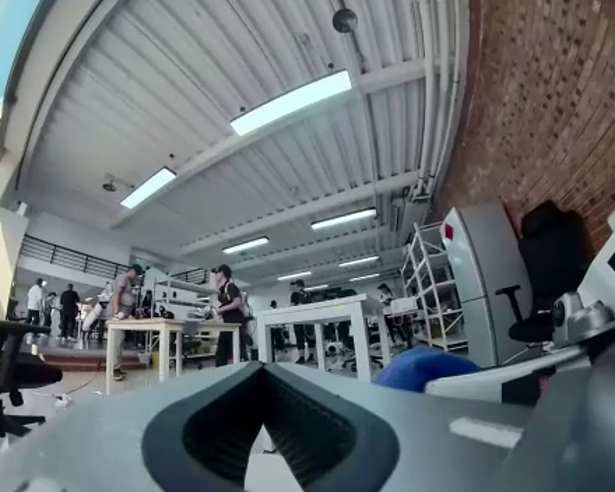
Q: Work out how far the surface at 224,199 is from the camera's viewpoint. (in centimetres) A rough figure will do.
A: 334 centimetres
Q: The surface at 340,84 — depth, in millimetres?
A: 1634 millimetres
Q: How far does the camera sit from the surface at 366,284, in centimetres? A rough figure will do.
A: 552 centimetres
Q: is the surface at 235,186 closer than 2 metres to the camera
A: no
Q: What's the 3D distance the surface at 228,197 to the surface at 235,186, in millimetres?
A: 313 millimetres
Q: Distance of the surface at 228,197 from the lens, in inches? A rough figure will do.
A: 131 inches
